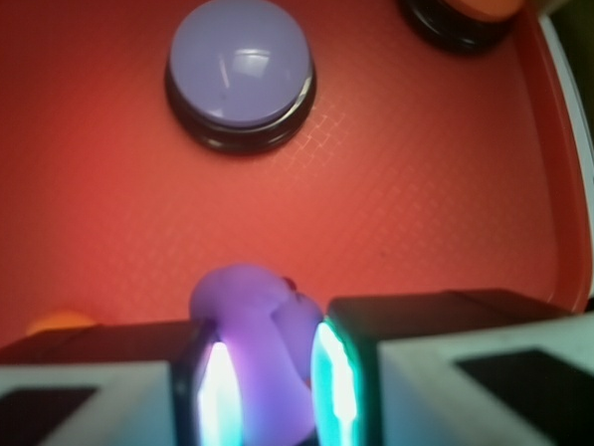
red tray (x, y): (91, 211)
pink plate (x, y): Pink plate not found.
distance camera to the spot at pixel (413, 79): 215mm.
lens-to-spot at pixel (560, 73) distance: 238mm.
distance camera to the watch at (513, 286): No watch in this image.
